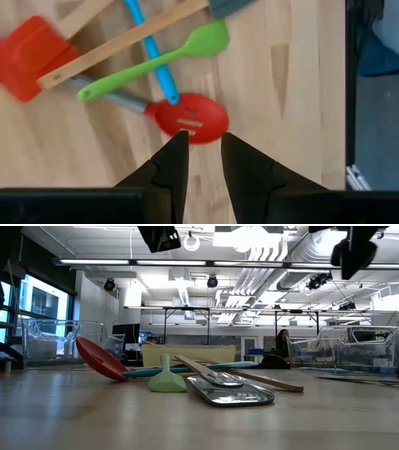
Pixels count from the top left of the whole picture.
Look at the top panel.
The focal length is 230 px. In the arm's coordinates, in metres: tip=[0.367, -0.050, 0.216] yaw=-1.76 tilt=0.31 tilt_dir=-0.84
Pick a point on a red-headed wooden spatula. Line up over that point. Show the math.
Red-headed wooden spatula: at (29, 48)
Spot straight below the gripper: (167, 104)
Gap right in the picture ≈ -0.148 m
Gap up in the picture ≈ 0.066 m
Picture right, in the arm's axes = (cos(yaw), sin(yaw)) = (cos(-1.76), sin(-1.76)) = (-0.188, -0.982)
Picture up, in the arm's axes = (-sin(yaw), cos(yaw)) = (0.982, -0.188)
Move = gap right × picture right + gap up × picture up = -0.148 × (-0.188, -0.982) + 0.066 × (0.982, -0.188) = (0.093, 0.133) m
New position = tip + move = (0.367, -0.050) + (0.093, 0.133) = (0.460, 0.083) m
Length of the move = √(0.093² + 0.133²) = 0.162 m
Lined up before moving (within 0.02 m)? 0.162 ≥ 0.02, so no
